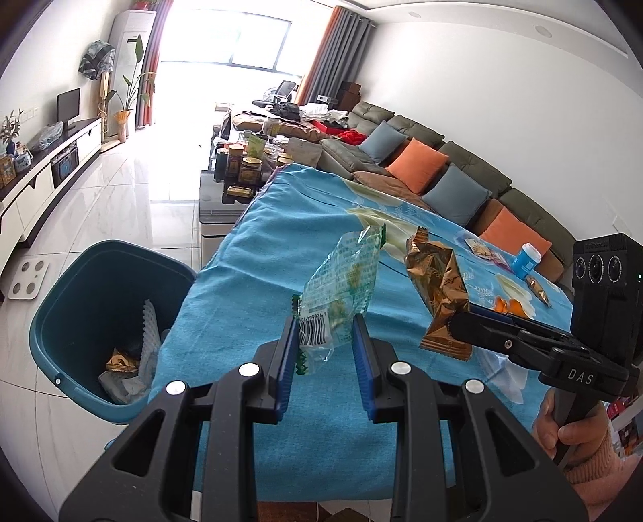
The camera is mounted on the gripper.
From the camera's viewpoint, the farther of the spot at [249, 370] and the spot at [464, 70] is the spot at [464, 70].
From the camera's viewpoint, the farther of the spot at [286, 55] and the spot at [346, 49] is the spot at [286, 55].
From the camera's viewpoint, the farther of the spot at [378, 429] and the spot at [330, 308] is the spot at [378, 429].
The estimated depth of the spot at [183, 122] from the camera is 2.8 m.
